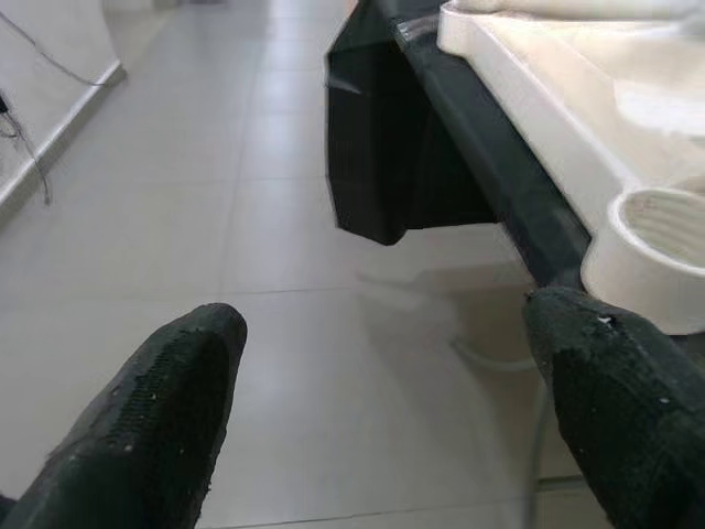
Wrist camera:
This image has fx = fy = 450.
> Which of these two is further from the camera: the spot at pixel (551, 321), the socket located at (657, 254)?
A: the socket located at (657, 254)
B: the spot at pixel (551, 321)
A
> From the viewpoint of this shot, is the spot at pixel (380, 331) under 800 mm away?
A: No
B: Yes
A
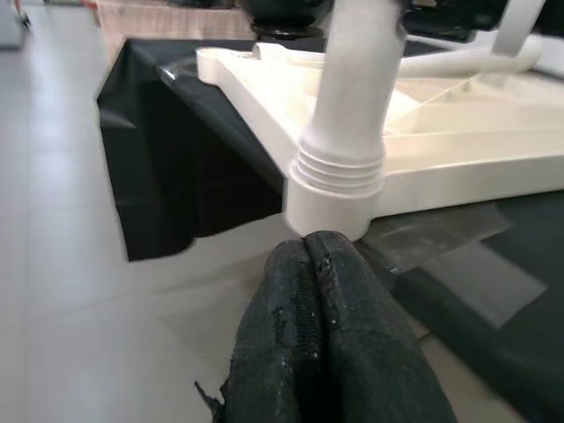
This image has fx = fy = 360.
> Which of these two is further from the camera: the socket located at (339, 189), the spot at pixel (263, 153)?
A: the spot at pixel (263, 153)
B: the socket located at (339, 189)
A
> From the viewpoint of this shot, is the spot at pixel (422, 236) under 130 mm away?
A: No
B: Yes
A
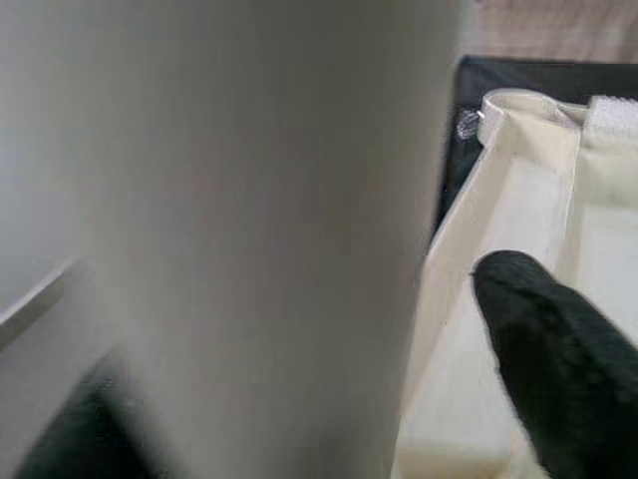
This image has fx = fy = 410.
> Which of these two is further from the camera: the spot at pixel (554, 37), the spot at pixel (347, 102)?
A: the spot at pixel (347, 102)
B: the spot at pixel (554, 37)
B
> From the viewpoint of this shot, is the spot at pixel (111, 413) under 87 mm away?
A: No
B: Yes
B
